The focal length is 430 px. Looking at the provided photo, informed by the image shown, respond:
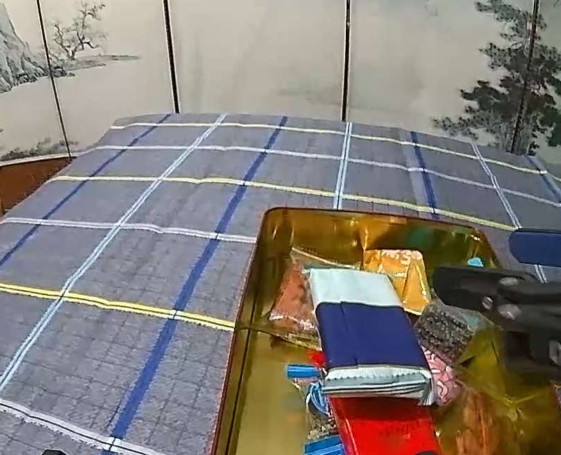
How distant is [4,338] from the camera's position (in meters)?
0.272

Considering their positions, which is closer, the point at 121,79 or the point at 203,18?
the point at 203,18

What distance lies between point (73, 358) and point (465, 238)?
1.009 feet

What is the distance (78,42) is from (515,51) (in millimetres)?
1289

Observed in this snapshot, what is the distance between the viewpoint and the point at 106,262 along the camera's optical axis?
1.164 feet

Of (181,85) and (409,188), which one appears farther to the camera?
(181,85)

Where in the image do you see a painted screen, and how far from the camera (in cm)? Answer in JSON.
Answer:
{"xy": [314, 1], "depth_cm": 104.7}

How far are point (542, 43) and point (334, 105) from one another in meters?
0.633

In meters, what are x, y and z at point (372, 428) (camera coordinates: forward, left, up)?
(0.189, -0.046, -0.095)

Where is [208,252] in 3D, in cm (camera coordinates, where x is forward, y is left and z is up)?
(36.6, 6.1, -2.1)

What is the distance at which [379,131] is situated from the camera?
0.676 metres

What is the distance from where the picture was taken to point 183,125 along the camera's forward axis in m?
0.686

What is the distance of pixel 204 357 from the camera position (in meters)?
0.264

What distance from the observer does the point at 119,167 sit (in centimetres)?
54.2

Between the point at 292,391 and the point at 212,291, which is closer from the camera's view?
the point at 292,391

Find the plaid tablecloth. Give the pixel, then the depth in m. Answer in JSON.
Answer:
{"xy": [77, 308], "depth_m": 0.303}

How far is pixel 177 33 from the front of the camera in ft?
3.786

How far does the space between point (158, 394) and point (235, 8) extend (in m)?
1.117

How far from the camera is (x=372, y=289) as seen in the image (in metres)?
0.258
